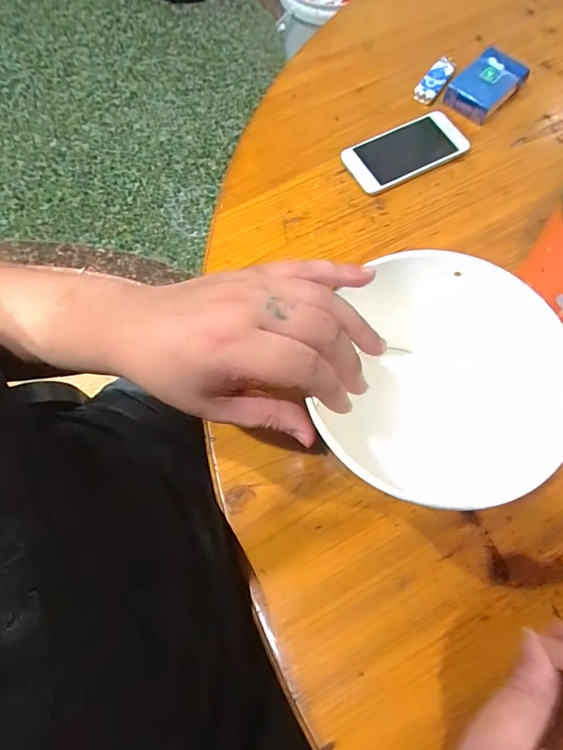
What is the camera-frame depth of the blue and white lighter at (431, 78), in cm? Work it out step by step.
Opposite edges: (450, 59), (418, 102)
Real size parallel to the image plane ≈ 6.3 cm
Size in the image = sqrt((450 - 418)^2 + (102 - 59)^2) = 54 px
Focal length ≈ 430 px
Distance = focal length * real size / size in the image = 430 * 6.3 / 54 = 50.2 cm
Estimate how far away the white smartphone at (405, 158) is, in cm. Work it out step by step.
Opposite edges: (351, 176), (458, 129)
Real size parallel to the image plane ≈ 12.7 cm
Size in the image = sqrt((458 - 351)^2 + (176 - 129)^2) = 117 px
Distance = focal length * real size / size in the image = 430 * 12.7 / 117 = 46.7 cm
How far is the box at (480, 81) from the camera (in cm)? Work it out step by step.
Opposite edges: (456, 111), (512, 58)
Real size parallel to the image plane ≈ 8.9 cm
Size in the image = sqrt((512 - 456)^2 + (111 - 58)^2) = 77 px
Distance = focal length * real size / size in the image = 430 * 8.9 / 77 = 49.7 cm
